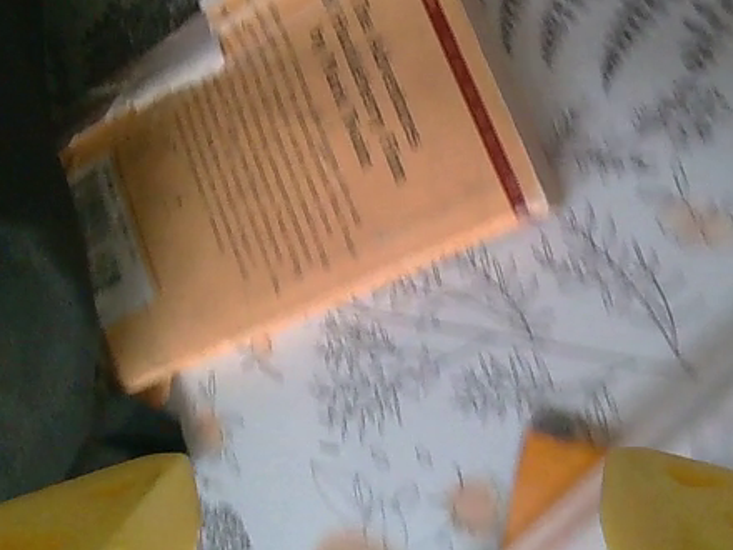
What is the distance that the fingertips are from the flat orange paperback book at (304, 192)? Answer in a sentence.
The gap is 0.118 meters.
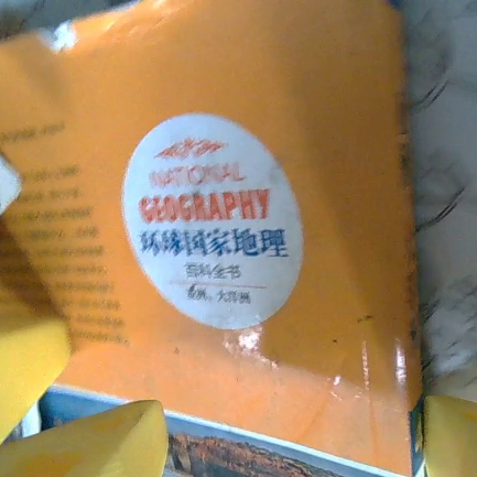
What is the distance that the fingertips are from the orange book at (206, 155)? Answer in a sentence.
The gap is 0.059 meters.
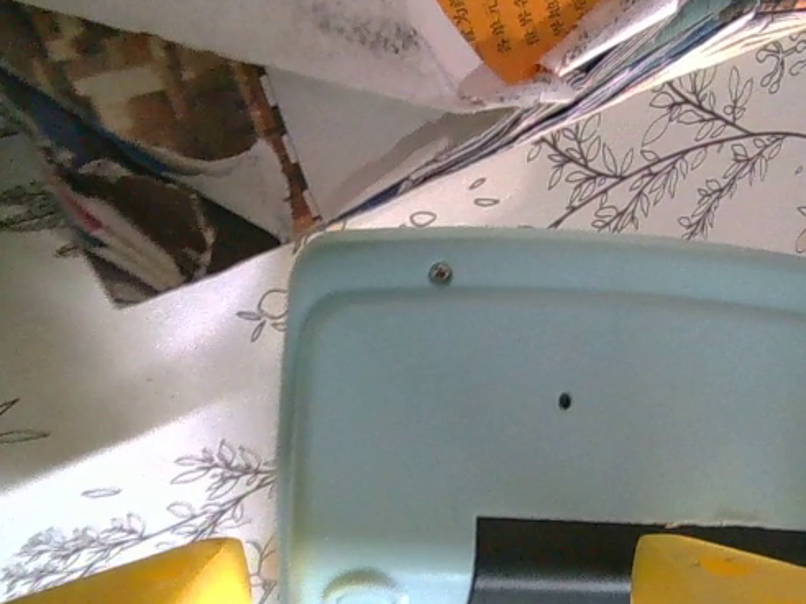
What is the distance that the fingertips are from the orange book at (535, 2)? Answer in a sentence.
The gap is 0.085 meters.
